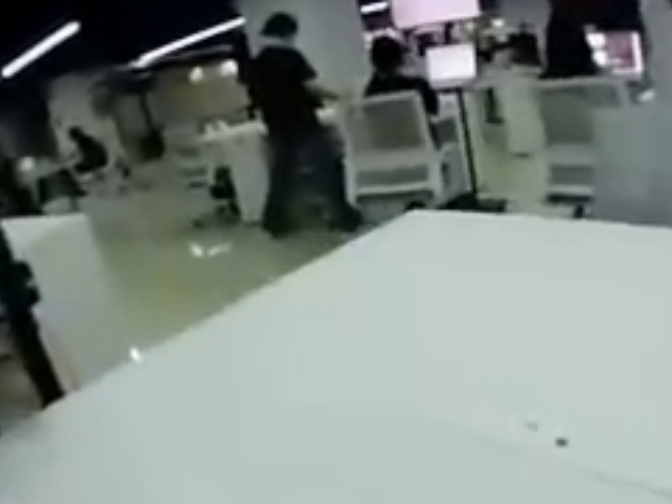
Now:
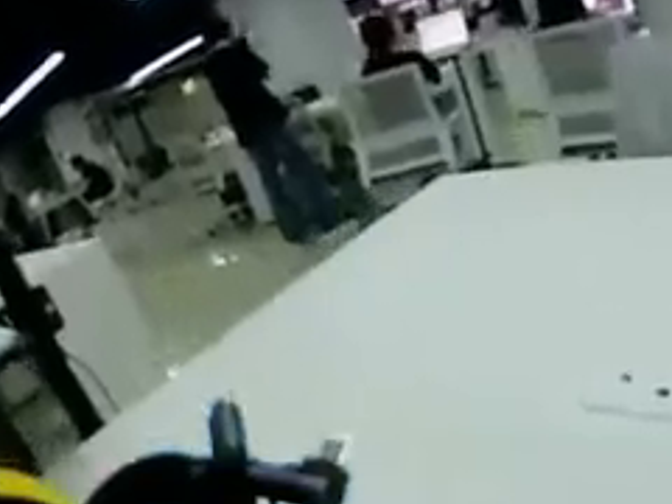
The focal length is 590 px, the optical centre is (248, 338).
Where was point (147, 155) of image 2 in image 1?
[144, 136]
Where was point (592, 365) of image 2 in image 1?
[503, 408]
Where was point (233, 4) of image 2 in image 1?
[252, 3]
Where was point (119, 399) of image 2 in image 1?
[80, 372]
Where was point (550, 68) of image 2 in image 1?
[547, 117]
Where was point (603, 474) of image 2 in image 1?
out of view
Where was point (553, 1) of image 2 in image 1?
[562, 52]
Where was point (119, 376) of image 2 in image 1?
[84, 350]
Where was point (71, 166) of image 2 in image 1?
[68, 136]
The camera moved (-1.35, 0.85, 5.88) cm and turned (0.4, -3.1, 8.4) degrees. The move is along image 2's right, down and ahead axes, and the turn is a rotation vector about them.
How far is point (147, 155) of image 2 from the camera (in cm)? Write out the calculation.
Match in image 1: (144, 136)
Lens distortion: too large to triangulate
Depth ≈ 543.2 cm
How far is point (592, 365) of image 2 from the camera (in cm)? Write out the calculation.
Match in image 1: (503, 408)
Lens distortion: too large to triangulate
Depth ≈ 39.0 cm
